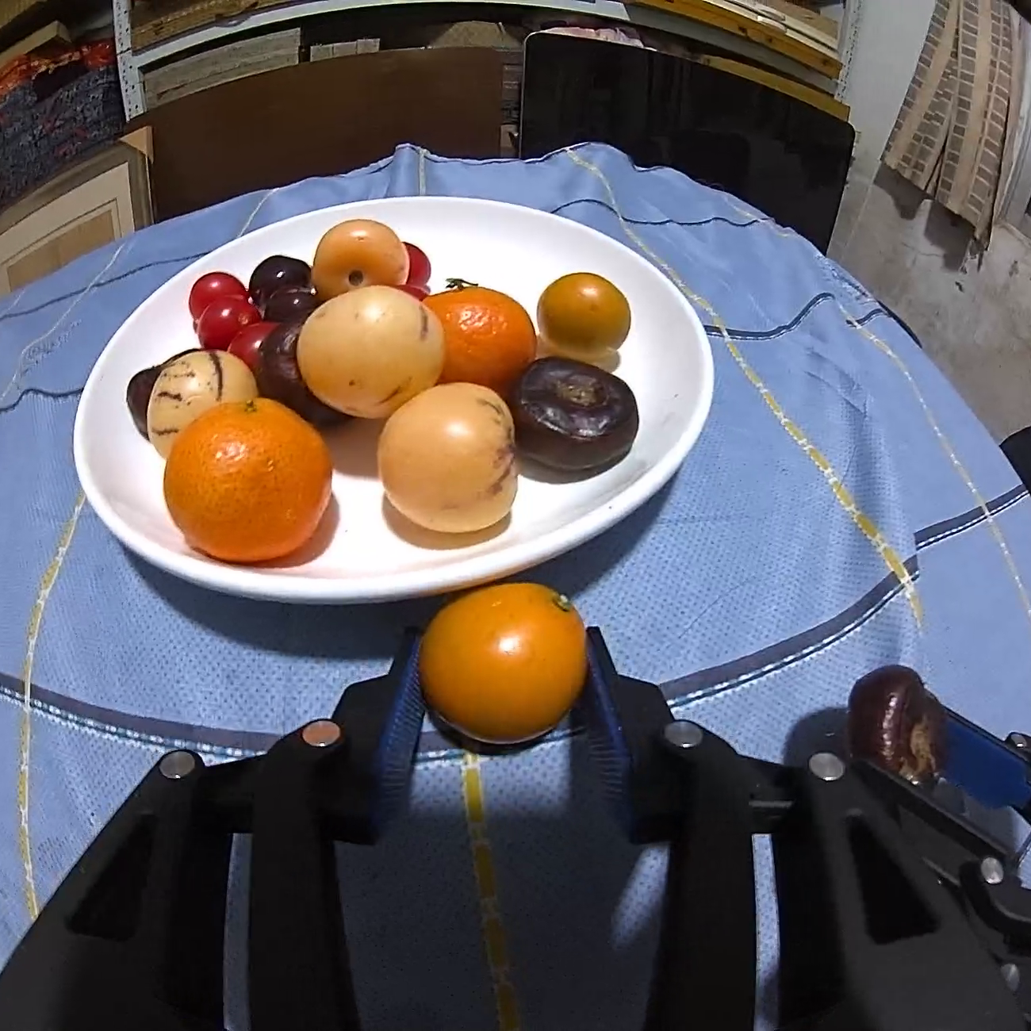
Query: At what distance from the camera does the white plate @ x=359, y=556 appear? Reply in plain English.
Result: 135 millimeters.
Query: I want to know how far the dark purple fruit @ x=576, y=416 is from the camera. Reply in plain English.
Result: The dark purple fruit @ x=576, y=416 sits about 142 millimeters away.
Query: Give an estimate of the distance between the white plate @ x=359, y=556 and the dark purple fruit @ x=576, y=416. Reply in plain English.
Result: ~75 millimeters
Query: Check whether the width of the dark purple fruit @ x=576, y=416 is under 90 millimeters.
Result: Yes.
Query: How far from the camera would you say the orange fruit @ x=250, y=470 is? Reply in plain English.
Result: 105 millimeters or so.
